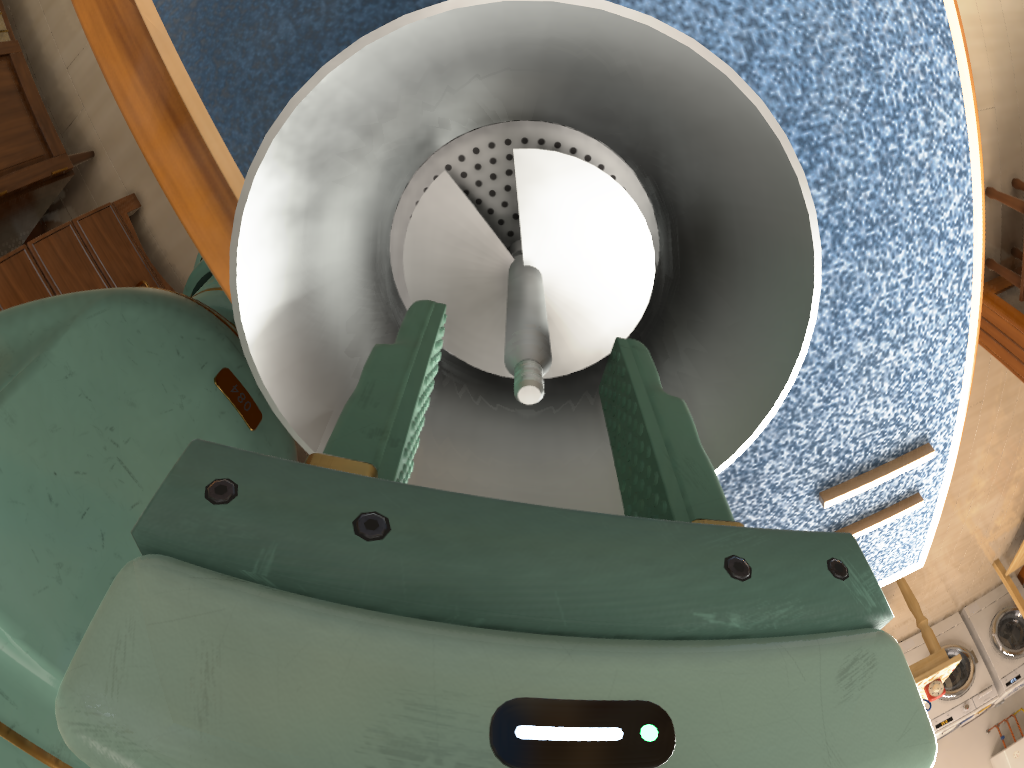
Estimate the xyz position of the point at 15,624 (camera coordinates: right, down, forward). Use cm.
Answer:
(-25.6, 12.4, 14.4)

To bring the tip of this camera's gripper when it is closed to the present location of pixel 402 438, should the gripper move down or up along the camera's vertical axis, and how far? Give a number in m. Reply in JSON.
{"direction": "down", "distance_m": 0.021}

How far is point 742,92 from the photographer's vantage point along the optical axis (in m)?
0.12

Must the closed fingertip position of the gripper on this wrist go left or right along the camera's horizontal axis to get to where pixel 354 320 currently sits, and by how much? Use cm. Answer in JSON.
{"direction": "left", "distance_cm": 7.3}

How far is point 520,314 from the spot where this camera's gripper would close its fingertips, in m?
0.01

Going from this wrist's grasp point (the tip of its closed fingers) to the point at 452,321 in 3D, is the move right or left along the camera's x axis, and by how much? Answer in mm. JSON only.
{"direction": "left", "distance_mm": 31}

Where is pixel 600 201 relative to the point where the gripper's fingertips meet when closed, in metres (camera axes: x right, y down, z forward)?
(0.029, -0.058, 0.028)

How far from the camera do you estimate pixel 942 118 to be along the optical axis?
195mm

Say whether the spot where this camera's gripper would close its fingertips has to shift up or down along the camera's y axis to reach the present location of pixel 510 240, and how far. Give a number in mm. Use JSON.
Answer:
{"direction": "up", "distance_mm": 53}

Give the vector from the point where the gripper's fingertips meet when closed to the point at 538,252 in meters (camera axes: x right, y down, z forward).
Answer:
(0.006, -0.041, 0.040)

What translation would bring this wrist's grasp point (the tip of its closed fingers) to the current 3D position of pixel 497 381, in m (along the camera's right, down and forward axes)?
(-0.012, 0.010, 0.100)

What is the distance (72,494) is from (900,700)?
0.37 m

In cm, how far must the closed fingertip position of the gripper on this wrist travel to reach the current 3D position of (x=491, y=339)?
7.5

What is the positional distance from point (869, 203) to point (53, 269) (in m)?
1.37

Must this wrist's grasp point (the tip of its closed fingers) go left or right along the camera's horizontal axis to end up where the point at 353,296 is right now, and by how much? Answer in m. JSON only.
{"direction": "left", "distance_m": 0.073}

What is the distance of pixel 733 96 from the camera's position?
12.2cm

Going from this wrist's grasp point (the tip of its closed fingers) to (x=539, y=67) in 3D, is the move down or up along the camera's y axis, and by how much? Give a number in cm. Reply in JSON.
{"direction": "up", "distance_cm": 9.4}

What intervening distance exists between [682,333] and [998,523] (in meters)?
3.48

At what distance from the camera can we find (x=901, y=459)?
338 mm

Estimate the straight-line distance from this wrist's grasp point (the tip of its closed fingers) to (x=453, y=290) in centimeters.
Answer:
7.6
